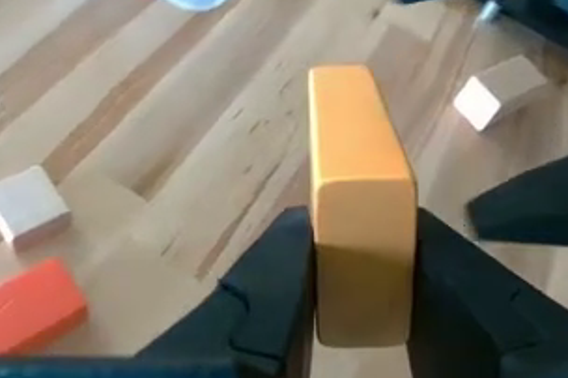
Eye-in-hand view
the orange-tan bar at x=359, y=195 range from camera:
8.8 cm
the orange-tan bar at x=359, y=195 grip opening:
1.6 cm
